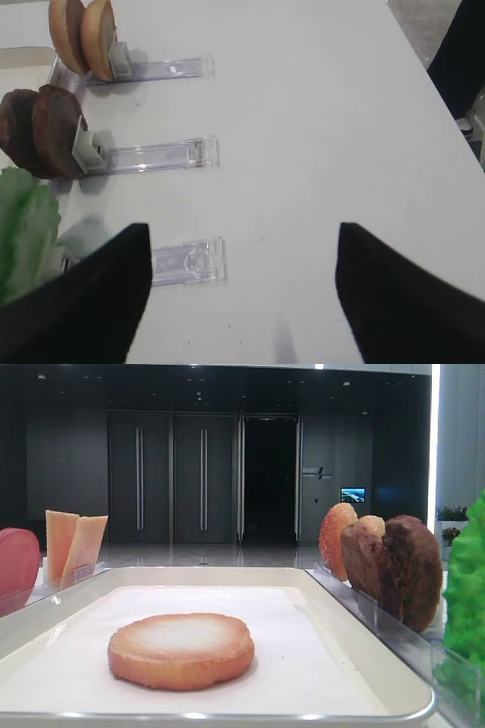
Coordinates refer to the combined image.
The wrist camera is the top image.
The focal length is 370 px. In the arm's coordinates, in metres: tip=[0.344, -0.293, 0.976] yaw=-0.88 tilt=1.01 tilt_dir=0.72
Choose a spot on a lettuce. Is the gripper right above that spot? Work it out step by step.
Lettuce: pixel (26, 227)
Where the gripper would land: (255, 360)
Gap right in the picture ≈ -0.156 m
Gap up in the picture ≈ 0.069 m
Picture right, in the arm's axes = (cos(yaw), sin(yaw)) = (cos(-0.88), sin(-0.88)) = (0.637, -0.771)
Picture up, in the arm's axes = (-sin(yaw), cos(yaw)) = (0.771, 0.637)
Move = gap right · picture right + gap up · picture up = -0.156 · (0.637, -0.771) + 0.069 · (0.771, 0.637) = (-0.046, 0.164) m
Goal = tip + move = (0.344, -0.293) + (-0.046, 0.164) = (0.298, -0.129) m
Distance to move = √((-0.046)² + 0.164²) = 0.170 m
Lined up (within 0.02 m)? 0.170 ≥ 0.02, so no
